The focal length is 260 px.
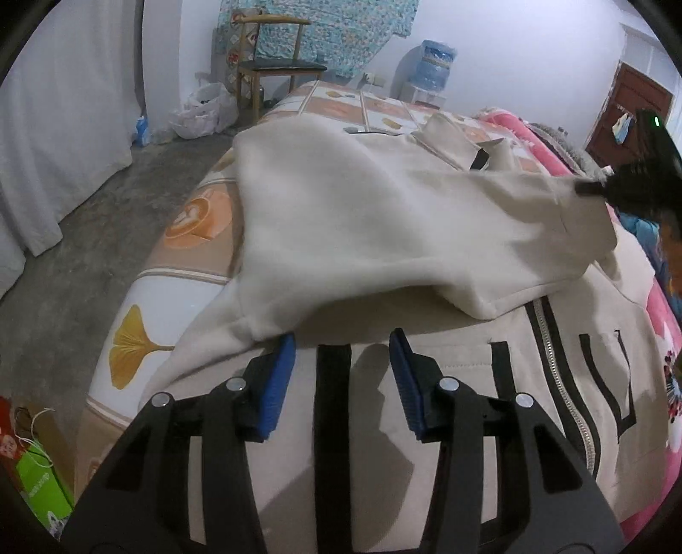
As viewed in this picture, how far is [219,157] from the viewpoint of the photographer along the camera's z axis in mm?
1056

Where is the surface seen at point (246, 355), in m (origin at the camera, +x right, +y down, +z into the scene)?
(-0.046, 0.039, 0.113)

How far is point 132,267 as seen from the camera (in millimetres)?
636

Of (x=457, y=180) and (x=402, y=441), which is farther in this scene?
(x=457, y=180)

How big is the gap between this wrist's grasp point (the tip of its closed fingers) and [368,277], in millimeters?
35

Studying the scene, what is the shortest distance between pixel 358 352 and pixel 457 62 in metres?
2.101

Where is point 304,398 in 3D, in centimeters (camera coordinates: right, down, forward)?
(-1.8, 5.7, 10.7)

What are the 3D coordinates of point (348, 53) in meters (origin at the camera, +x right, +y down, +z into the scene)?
(0.033, -1.536, 1.366)

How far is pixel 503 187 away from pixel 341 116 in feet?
0.810

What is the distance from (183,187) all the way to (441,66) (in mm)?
1738

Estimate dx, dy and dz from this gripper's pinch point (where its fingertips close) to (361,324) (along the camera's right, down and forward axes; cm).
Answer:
(1.0, -0.7, 0.6)

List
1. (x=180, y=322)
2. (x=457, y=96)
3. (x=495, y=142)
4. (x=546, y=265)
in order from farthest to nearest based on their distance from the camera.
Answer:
(x=457, y=96) > (x=495, y=142) > (x=546, y=265) > (x=180, y=322)

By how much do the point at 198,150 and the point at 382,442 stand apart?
4.633 ft

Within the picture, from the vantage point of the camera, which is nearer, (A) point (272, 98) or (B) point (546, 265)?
(B) point (546, 265)

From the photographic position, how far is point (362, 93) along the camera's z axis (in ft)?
1.546

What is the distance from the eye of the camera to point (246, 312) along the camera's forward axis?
11.6cm

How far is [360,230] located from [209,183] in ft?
0.464

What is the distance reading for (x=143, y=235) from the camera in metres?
0.716

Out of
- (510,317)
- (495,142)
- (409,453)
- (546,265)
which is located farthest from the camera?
(495,142)

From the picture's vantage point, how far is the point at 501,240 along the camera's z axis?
202mm

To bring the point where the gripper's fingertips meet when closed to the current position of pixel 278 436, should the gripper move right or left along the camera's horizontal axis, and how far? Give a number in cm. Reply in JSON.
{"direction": "left", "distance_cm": 2.8}

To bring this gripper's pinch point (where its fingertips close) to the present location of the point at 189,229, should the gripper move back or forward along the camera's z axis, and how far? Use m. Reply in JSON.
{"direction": "forward", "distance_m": 0.029}

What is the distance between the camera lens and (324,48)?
1.324 meters

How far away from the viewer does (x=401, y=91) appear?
5.276 feet

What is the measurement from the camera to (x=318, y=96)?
0.387m

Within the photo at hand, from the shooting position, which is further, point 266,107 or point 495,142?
point 266,107

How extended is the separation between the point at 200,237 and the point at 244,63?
1.457m
